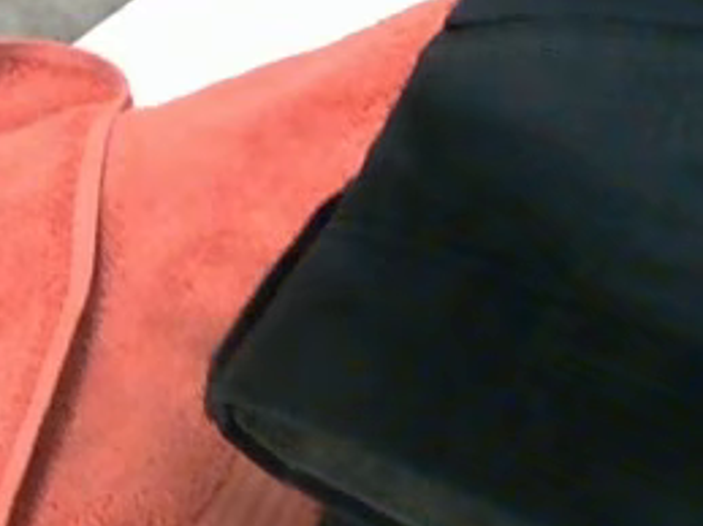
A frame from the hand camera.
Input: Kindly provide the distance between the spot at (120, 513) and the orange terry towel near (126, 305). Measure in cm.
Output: 7.4 cm
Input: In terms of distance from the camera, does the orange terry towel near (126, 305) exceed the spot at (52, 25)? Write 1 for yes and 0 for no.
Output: 0
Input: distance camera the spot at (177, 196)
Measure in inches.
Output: 12.5 in
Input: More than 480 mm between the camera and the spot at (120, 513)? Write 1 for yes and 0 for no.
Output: 0
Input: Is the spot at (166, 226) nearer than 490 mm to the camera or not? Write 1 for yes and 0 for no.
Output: 1
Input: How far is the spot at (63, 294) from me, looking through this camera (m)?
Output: 0.308 m
